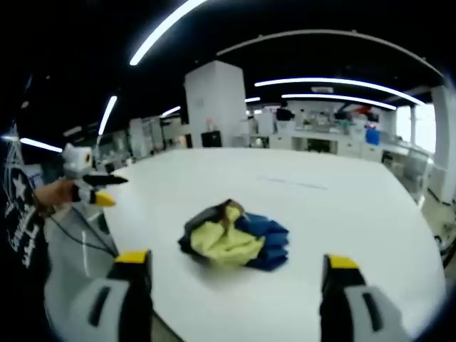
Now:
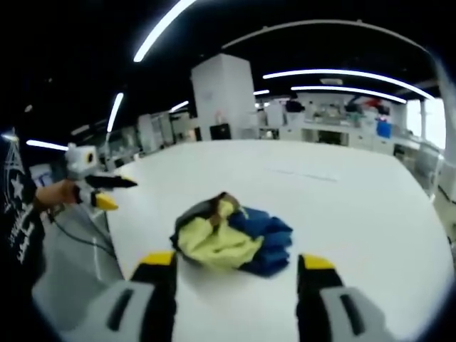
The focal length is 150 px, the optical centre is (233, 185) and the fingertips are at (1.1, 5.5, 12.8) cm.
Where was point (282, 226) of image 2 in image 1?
[280, 229]
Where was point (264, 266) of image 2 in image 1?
[266, 262]
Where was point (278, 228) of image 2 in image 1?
[276, 230]
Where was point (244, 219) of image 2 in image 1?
[247, 222]
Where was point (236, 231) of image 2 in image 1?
[242, 233]
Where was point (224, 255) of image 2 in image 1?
[235, 253]
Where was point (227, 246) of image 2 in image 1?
[236, 246]
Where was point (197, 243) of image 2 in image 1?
[212, 243]
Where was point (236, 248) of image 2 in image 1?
[244, 247]
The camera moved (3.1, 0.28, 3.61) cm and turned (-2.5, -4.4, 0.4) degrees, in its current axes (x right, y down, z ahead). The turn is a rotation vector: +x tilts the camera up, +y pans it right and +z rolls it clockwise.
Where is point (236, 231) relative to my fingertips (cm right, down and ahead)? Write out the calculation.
In image 1: (242, 233)
Lens distortion: small
With the camera's turn undone = (242, 233) rotated by (2.5, 4.4, -0.4) degrees = (254, 226)
Parallax in x = 254 − 236 = 18 px
Pixels from centre = 254 − 233 = 21 px
Depth = (focal length × move right − pixels from centre × move ahead) / parallax = (150 × 3.1 − 21 × 3.61) / 18 = (465 − 75.81) / 18 = 389.19 / 18 = 21.6 cm
Right of the camera ≈ 0.4 cm
Down from the camera ≈ 7.0 cm
Offset = (right, down, depth) − fingertips = (0.4, 7.0, 21.6) − (1.1, 5.5, 12.8) = (-0.7, 1.5, 8.8) cm
Between the fingers? no
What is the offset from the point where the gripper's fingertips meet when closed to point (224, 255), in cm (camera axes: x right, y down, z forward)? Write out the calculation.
In image 1: (235, 253)
Lens distortion: small
With the camera's turn undone = (235, 253) rotated by (2.5, 4.4, -0.4) degrees = (247, 245)
Parallax in x = 247 − 224 = 23 px
Pixels from centre = 247 − 233 = 14 px
Depth = (focal length × move right − pixels from centre × move ahead) / parallax = (150 × 3.1 − 14 × 3.61) / 23 = (465 − 50.54) / 23 = 414.46 / 23 = 18.0 cm
Right of the camera ≈ -1.2 cm
Down from the camera ≈ 9.2 cm
Offset = (right, down, depth) − fingertips = (-1.2, 9.2, 18.0) − (1.1, 5.5, 12.8) = (-2.3, 3.7, 5.2) cm
Between the fingers? no
